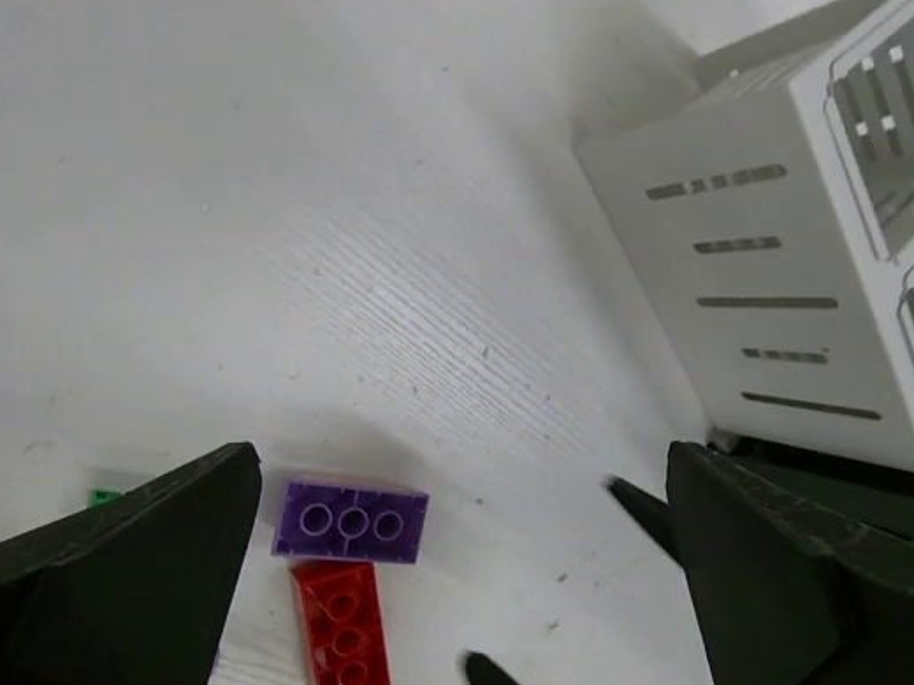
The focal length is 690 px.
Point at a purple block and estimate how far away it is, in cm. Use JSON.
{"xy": [329, 520], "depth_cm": 28.2}
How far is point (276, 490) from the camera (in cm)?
29.1
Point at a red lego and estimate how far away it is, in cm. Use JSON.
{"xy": [345, 636], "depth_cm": 29.5}
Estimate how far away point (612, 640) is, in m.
0.391
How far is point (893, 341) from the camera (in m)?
0.279
